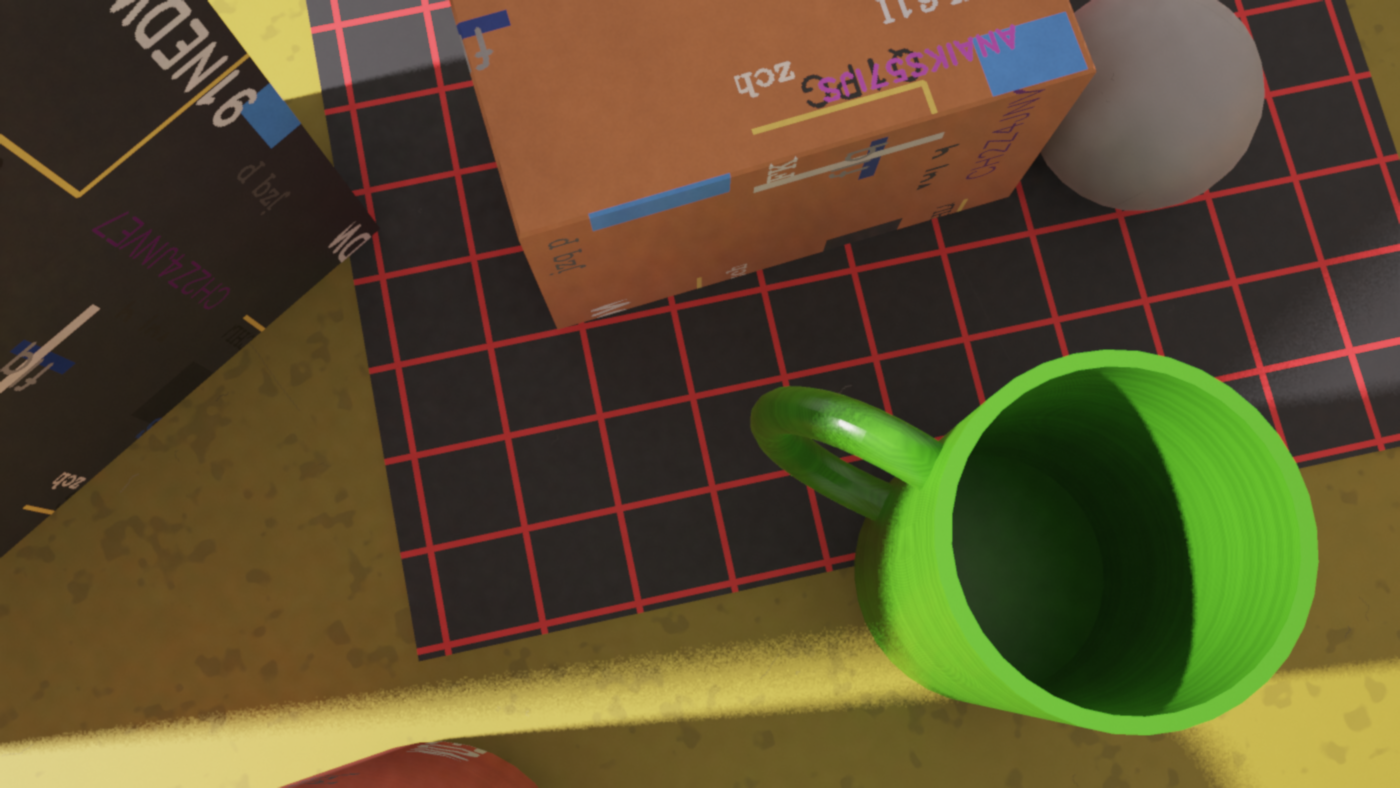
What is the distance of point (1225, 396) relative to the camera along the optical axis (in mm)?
227

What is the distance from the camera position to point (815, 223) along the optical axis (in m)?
0.32

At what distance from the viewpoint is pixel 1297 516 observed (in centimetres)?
22.3

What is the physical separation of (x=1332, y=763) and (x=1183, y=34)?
7.32 inches

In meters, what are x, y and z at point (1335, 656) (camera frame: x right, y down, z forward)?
(0.164, 0.068, 0.331)

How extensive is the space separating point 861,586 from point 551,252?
115 mm

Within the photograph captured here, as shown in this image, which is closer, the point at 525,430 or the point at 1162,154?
the point at 1162,154

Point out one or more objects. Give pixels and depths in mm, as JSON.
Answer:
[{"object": "ball", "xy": [1158, 103], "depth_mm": 302}]

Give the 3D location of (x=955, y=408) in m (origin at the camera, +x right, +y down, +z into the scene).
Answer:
(0.068, 0.004, 0.342)

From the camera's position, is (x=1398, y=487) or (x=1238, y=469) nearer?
(x=1238, y=469)

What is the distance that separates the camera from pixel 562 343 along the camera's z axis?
1.131 feet

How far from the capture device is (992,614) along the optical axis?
1.075 ft

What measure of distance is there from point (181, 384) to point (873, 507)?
18.0cm

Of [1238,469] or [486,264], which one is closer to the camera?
[1238,469]

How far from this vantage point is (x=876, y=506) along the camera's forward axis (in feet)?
1.00

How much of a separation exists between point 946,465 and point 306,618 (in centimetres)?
18.6

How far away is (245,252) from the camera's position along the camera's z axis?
30.5 centimetres

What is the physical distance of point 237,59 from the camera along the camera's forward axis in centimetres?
24.5
